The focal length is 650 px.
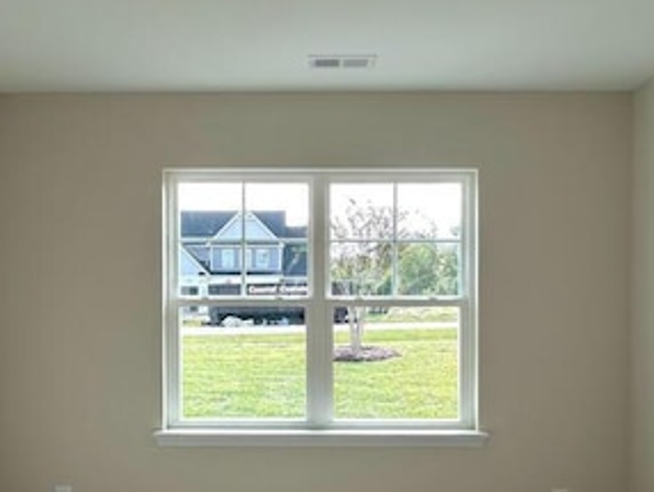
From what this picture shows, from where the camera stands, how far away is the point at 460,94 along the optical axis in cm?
325

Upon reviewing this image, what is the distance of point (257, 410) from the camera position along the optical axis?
320cm

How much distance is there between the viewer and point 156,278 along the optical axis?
10.4 ft

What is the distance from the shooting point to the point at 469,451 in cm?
310

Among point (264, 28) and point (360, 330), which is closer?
point (264, 28)

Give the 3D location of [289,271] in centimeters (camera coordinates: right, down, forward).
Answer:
(-20, 14, 331)

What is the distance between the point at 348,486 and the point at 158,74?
2125mm

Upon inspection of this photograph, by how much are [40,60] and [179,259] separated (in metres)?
1.09

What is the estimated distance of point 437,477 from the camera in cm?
309

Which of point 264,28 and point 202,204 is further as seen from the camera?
point 202,204

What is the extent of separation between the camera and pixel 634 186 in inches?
126

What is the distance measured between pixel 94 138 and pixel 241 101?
74 centimetres

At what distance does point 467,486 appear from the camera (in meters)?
3.08

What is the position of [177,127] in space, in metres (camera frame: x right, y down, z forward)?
(-0.74, -0.57, 3.22)

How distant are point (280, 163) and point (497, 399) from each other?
5.17ft

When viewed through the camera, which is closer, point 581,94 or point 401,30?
point 401,30

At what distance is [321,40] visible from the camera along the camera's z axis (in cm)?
259

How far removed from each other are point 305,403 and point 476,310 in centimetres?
98

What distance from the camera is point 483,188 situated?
3216mm

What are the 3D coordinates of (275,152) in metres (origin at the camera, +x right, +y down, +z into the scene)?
(-0.26, -0.45, 3.22)

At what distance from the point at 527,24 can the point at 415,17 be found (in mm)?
423
